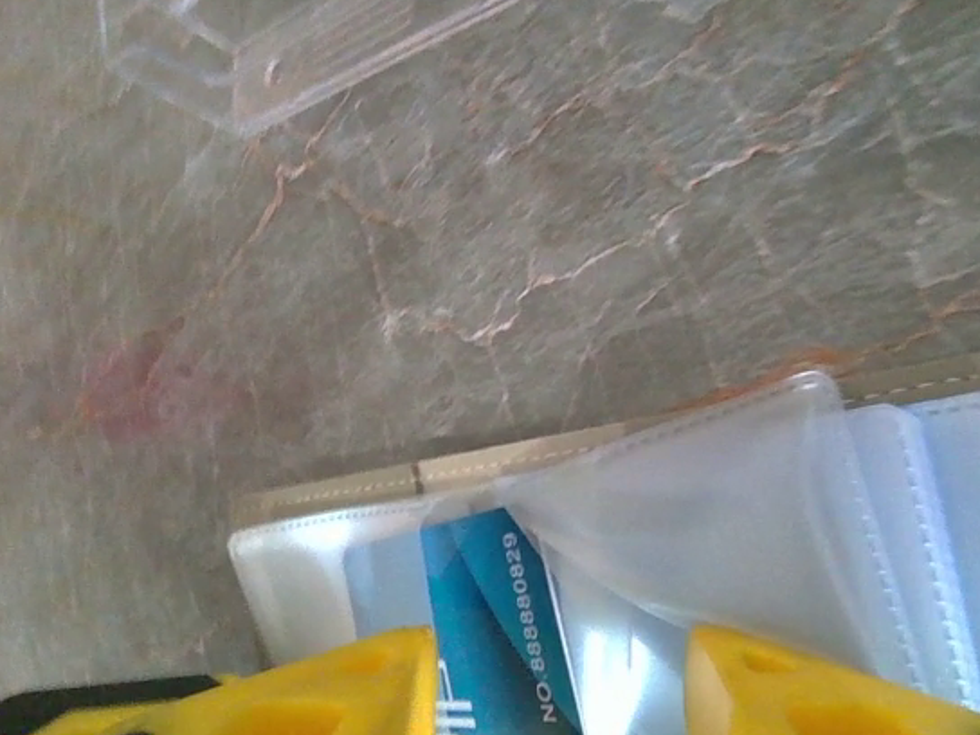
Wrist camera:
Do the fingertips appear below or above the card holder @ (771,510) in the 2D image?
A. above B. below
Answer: B. below
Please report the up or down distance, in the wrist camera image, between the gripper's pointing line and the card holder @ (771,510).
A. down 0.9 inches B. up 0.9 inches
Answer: B. up 0.9 inches
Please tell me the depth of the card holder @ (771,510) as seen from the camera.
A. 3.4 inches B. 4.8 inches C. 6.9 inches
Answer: A. 3.4 inches
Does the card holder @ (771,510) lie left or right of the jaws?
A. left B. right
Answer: B. right
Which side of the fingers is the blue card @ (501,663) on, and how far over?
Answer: Left 0.4 inches.
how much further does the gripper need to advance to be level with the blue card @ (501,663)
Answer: 0.3 inches.
